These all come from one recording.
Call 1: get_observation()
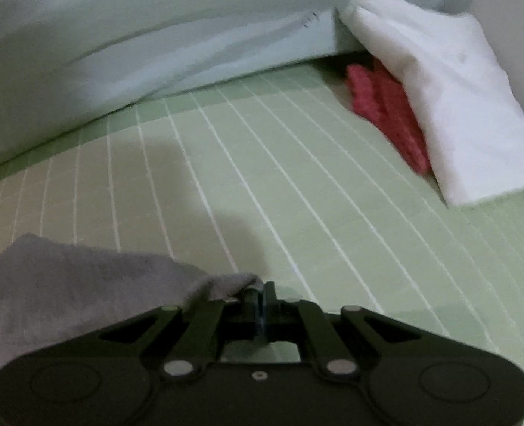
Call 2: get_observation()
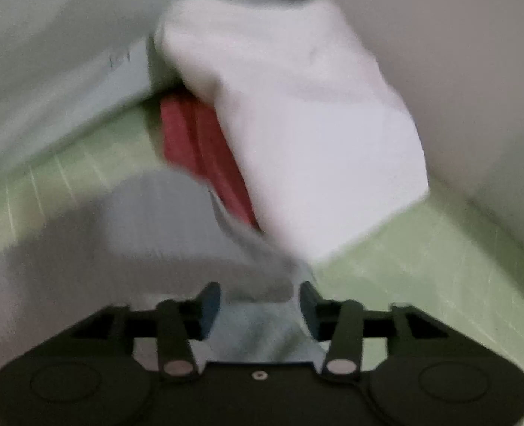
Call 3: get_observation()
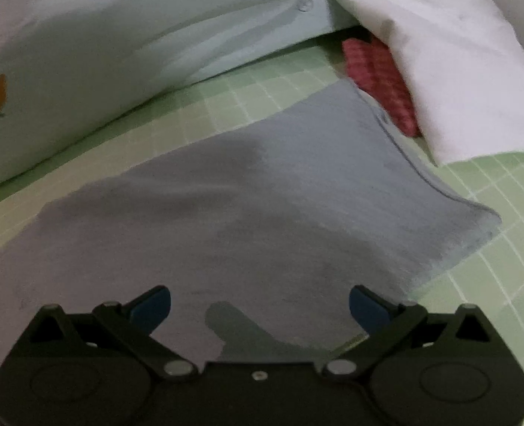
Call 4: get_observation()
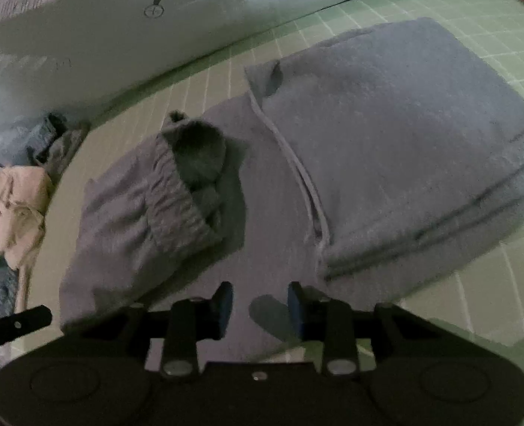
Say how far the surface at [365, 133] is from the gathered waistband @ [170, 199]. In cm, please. 14.8
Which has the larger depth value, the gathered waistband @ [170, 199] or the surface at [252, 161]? surface at [252, 161]
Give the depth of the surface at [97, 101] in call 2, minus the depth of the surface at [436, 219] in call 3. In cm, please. 7.7
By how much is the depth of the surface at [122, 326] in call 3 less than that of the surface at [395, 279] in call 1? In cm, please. 12.1
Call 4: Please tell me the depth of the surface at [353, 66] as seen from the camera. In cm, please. 21.8
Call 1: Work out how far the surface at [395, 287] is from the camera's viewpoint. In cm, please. 18.8
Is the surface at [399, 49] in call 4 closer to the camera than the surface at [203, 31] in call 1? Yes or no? yes
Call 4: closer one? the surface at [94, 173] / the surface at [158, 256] surface at [158, 256]
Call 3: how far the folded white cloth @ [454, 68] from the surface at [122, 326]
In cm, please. 31.7
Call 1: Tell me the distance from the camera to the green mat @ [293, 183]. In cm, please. 24.8
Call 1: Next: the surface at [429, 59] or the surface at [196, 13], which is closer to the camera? surface at [196, 13]
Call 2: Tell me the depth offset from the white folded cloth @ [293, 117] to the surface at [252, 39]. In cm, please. 5.9
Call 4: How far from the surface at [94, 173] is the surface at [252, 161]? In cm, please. 31.7
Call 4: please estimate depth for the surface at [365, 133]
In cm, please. 19.1
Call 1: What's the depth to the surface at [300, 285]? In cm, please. 18.6
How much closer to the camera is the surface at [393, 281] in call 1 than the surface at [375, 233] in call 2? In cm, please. 4.6
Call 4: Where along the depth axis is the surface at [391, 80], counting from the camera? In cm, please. 20.2
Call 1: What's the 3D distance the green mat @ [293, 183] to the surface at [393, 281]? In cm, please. 12.1
